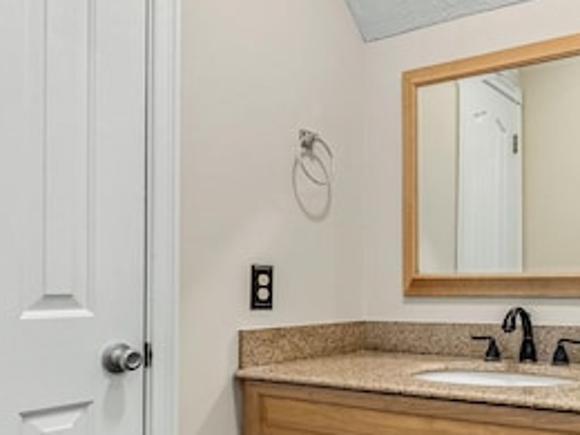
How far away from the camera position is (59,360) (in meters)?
1.40

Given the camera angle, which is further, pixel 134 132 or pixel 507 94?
pixel 507 94

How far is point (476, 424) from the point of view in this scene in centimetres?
121

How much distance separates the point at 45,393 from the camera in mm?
1373

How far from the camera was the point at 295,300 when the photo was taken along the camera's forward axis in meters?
1.93

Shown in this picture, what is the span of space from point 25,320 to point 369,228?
3.70ft

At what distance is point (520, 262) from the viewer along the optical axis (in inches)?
70.6

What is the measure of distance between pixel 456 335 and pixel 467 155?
0.57 metres

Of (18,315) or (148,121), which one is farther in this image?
(148,121)

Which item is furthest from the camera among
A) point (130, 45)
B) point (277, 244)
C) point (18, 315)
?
point (277, 244)

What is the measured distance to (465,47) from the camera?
202 cm

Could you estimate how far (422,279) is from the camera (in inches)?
78.9

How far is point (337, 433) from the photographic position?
1.46 metres

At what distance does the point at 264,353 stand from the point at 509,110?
3.32 feet

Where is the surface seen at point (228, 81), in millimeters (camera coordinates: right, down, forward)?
(-135, -342, 1824)

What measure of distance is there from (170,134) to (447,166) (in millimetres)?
845

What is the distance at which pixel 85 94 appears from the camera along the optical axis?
1.51m

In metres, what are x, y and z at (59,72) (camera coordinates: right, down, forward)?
(-0.43, -0.27, 1.47)

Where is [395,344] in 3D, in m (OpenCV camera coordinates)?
(0.35, 0.42, 2.04)

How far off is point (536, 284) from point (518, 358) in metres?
0.22

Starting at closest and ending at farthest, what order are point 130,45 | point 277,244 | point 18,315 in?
point 18,315 → point 130,45 → point 277,244

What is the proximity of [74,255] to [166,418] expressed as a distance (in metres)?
0.42
